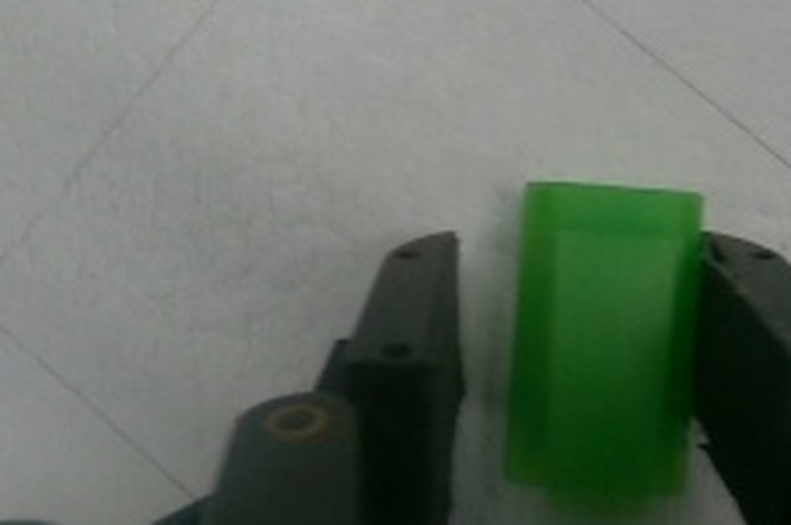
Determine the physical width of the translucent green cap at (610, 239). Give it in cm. roughly 2.0 cm
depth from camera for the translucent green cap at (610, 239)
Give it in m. roughly 0.086 m
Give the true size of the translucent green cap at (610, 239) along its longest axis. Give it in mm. roughly 35 mm
